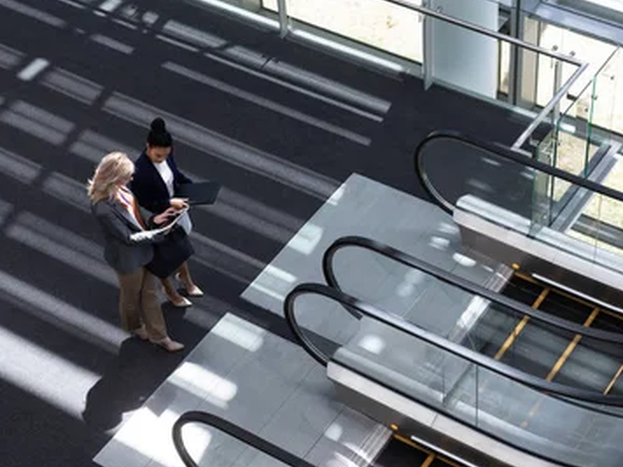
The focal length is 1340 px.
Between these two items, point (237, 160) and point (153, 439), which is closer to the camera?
point (153, 439)

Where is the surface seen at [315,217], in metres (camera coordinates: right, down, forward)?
(0.03, -0.12, 9.90)

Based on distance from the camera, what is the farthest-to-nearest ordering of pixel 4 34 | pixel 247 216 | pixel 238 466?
pixel 4 34 > pixel 247 216 > pixel 238 466

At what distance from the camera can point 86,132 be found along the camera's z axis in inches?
422

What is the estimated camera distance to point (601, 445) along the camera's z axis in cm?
758

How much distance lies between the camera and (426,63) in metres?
10.7

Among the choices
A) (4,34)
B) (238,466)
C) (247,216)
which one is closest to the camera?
(238,466)

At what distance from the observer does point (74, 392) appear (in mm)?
8862

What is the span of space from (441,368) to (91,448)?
231 cm

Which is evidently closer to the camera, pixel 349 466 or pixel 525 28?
pixel 349 466

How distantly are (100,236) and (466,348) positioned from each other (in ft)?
10.8

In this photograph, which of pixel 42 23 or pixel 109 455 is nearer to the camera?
pixel 109 455

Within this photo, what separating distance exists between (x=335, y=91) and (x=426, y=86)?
0.74 meters

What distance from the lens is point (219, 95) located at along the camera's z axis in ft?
35.9

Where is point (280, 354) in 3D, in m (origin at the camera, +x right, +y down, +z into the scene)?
(-0.21, 0.81, 9.02)

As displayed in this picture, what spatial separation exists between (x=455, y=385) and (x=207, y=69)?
4277 mm

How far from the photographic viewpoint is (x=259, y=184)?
33.4 feet

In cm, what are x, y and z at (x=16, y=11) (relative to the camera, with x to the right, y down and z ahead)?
(-261, -197, 1195)

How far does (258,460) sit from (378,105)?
3797mm

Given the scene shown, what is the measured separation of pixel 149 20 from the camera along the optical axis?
38.5ft

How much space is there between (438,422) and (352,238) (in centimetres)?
125

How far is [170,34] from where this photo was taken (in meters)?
11.6

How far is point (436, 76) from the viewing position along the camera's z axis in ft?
35.5
